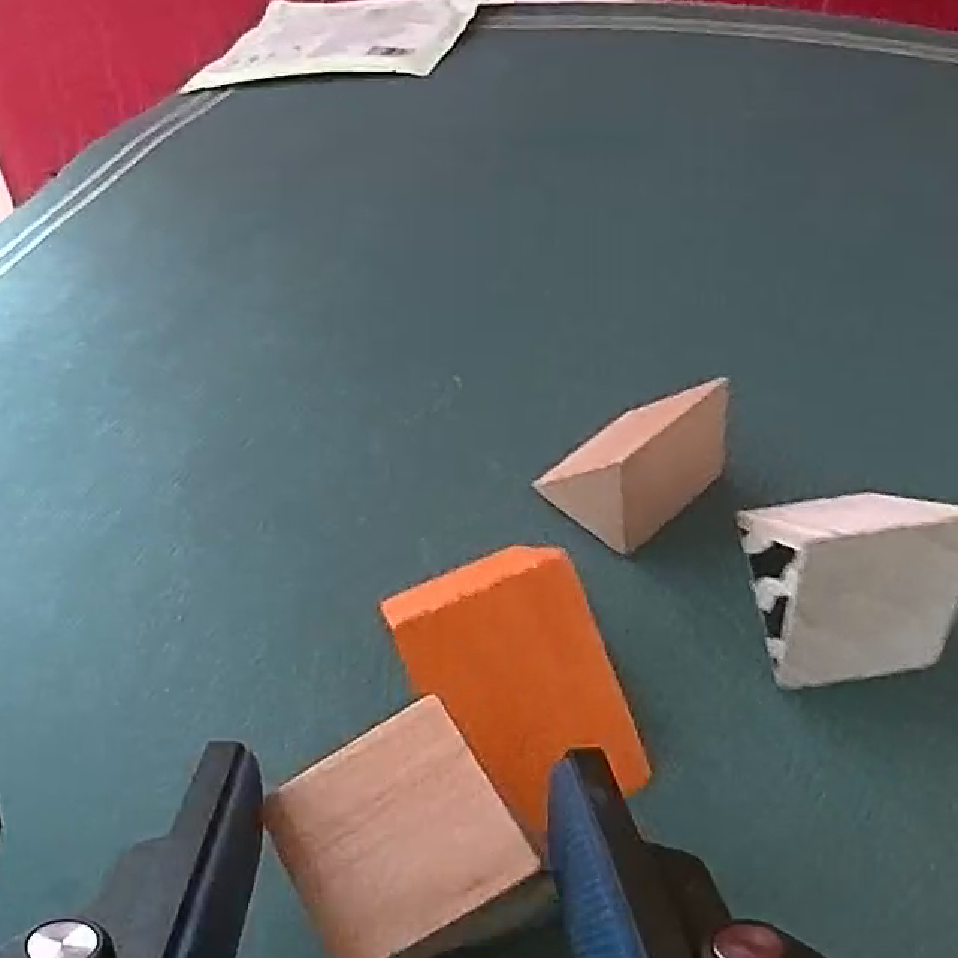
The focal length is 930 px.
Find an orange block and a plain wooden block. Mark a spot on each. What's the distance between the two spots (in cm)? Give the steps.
Orange block: pixel (499, 638), depth ≈ 13.8 cm
Plain wooden block: pixel (658, 456), depth ≈ 16.0 cm
Gap across the image ≈ 4.3 cm
Depth gap = 16.0 - 13.8 = 2.2 cm
Distance = √(gap across the image² + depth gap²) = √(4.3² + 2.2²) = 4.8 cm
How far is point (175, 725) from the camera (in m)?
0.173
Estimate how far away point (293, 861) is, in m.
0.116
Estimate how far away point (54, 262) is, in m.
0.331
